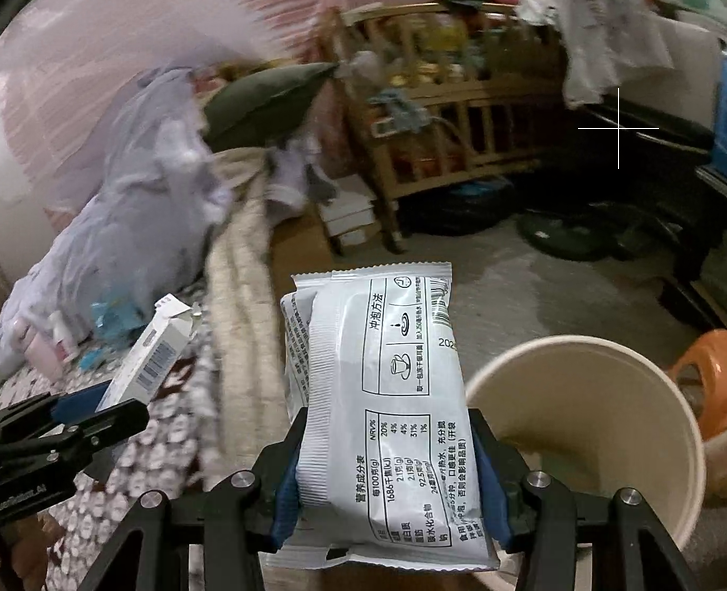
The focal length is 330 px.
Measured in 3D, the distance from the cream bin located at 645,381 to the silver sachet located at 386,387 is 31.9 cm.
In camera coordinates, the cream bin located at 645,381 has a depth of 23.5 cm.
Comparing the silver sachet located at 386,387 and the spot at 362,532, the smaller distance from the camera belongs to the spot at 362,532.
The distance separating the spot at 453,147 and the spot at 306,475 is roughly 107.1 cm.
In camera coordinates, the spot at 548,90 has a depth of 82.9 cm.
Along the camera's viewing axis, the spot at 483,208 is 105.4 cm out.
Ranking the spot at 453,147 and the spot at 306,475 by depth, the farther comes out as the spot at 453,147.
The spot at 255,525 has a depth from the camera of 6.0 cm.
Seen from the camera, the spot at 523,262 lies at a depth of 94.7 cm.
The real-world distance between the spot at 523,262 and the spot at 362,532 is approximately 102.5 cm.
